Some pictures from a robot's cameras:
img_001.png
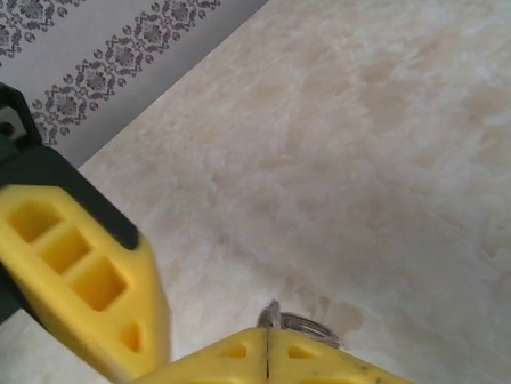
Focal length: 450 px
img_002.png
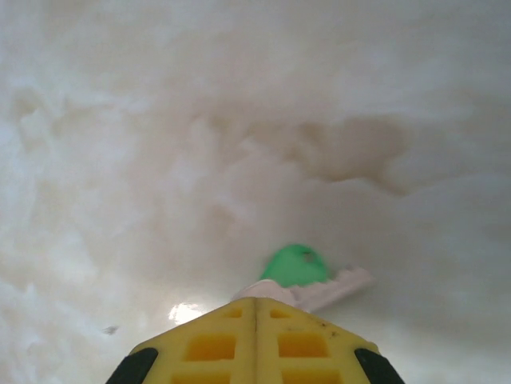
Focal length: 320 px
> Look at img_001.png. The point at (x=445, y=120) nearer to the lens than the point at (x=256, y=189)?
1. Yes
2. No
1
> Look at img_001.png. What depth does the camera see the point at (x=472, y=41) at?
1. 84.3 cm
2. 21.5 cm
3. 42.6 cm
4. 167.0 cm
3
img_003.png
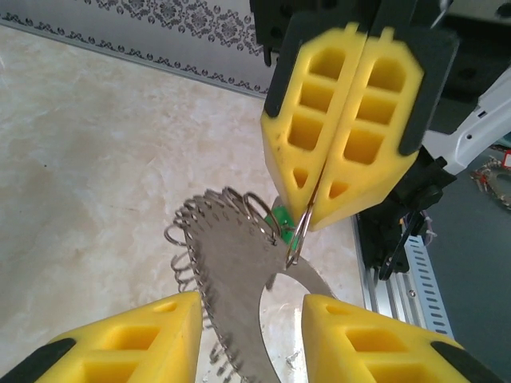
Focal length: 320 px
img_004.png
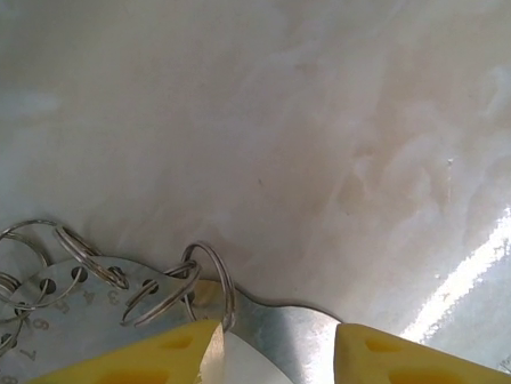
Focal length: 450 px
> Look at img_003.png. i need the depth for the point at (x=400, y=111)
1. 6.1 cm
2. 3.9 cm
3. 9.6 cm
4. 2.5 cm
3
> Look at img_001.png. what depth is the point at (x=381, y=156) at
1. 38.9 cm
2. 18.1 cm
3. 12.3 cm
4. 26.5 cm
1
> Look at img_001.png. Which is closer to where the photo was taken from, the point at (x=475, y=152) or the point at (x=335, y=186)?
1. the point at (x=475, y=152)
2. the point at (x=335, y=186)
1
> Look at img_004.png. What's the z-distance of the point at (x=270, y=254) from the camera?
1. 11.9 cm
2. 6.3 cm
1
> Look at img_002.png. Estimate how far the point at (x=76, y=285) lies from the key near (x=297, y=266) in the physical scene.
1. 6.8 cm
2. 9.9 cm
2
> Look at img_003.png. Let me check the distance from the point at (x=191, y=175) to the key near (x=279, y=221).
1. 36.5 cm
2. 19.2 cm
1
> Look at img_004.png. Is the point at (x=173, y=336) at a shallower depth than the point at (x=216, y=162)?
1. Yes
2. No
1
